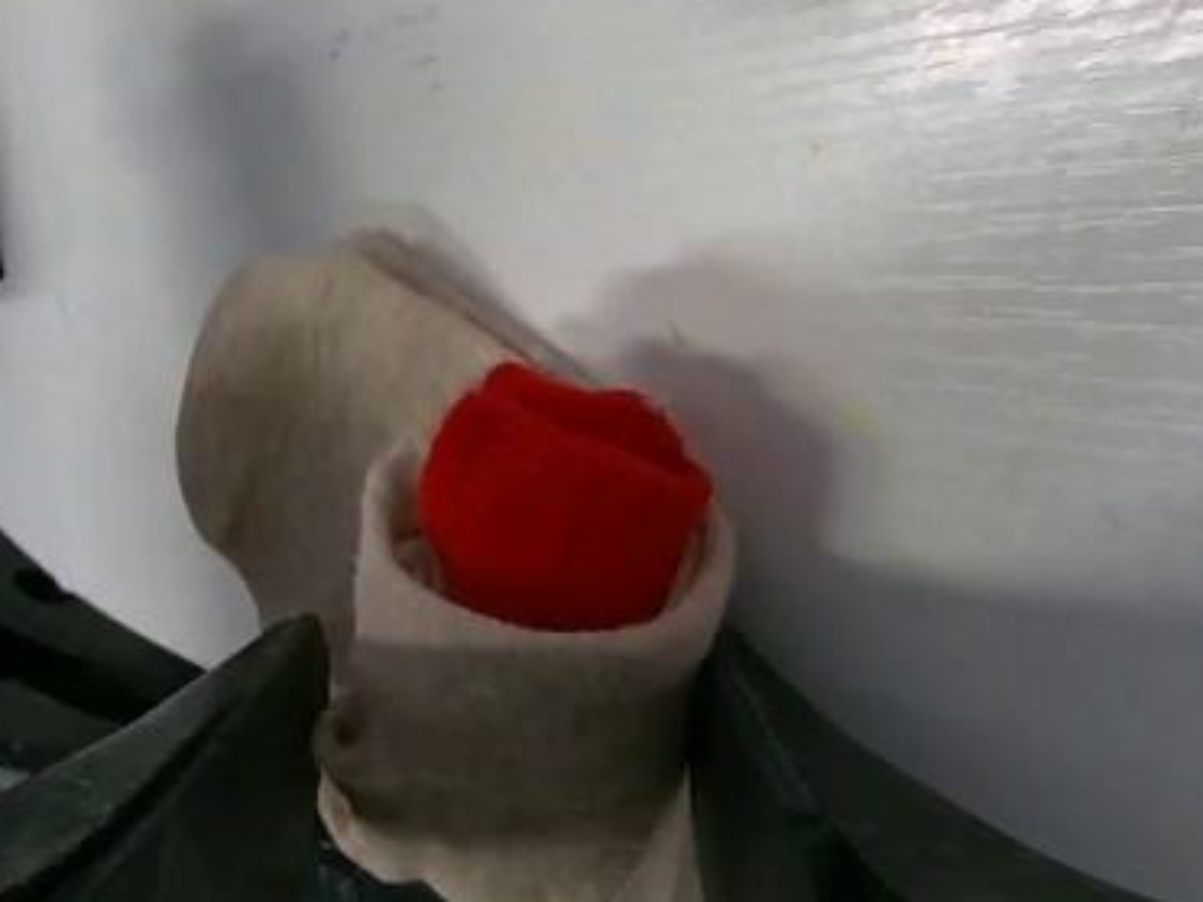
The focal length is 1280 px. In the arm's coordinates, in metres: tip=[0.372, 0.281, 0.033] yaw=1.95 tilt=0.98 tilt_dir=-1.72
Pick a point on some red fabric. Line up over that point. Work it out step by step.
Red fabric: at (562, 501)
Going straight down, the gripper lands at: (501, 654)
Offset right in the picture ~ 0.013 m
Offset up in the picture ~ 0.025 m
Picture right, in the arm's axes = (cos(yaw), sin(yaw)) = (cos(1.95), sin(1.95)) = (-0.370, 0.929)
Picture up, in the arm's axes = (-sin(yaw), cos(yaw)) = (-0.929, -0.370)
Move = offset right * picture right + offset up * picture up = 0.013 * (-0.370, 0.929) + 0.025 * (-0.929, -0.370) = (-0.028, 0.003) m
Target = tip + move = (0.372, 0.281) + (-0.028, 0.003) = (0.344, 0.284) m
Length of the move = sqrt((-0.028)**2 + 0.003**2) = 0.028 m
Already lined up (within 0.02 m)? 0.028 >= 0.02, so no
